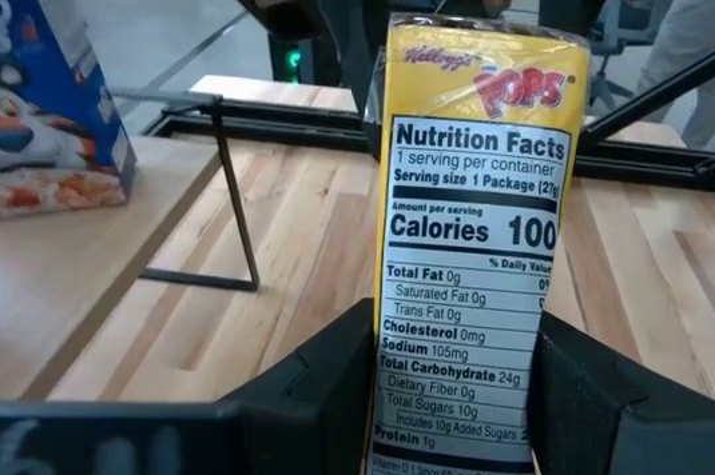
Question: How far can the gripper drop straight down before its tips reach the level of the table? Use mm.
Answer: 220 millimetres

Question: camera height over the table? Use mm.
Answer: 309 millimetres

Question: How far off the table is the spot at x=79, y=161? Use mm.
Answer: 178 millimetres

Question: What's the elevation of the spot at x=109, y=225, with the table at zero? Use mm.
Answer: 149 millimetres

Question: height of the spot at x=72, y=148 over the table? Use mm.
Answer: 186 millimetres

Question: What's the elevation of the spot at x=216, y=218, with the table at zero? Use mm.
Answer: 0 millimetres

